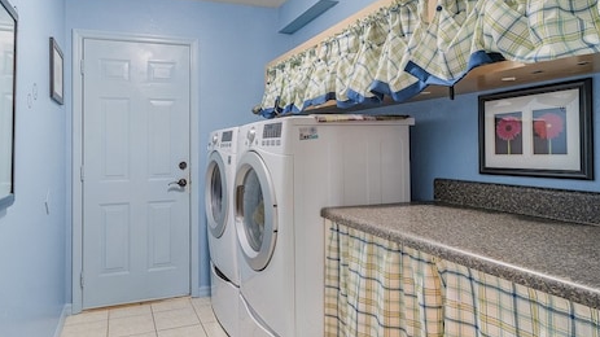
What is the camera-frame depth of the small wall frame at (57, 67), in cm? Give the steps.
Edges: (56, 39), (57, 103)
True span parallel to the image plane ≈ 38.5 cm
Span in the image = √((57 - 56)² + (103 - 39)²) = 64 px
Focal length ≈ 390 px
Depth = focal length × true span / span in the image = 390 × 38.5 / 64 = 234.6 cm
